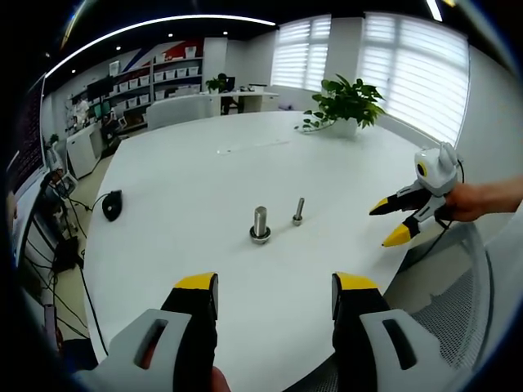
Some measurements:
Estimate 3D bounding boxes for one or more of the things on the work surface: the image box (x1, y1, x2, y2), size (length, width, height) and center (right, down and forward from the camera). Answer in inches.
- small metal bolt: [249, 206, 270, 244], [1.3, 0.8, 2.7], [-0.1, 2.0, 11.0] in

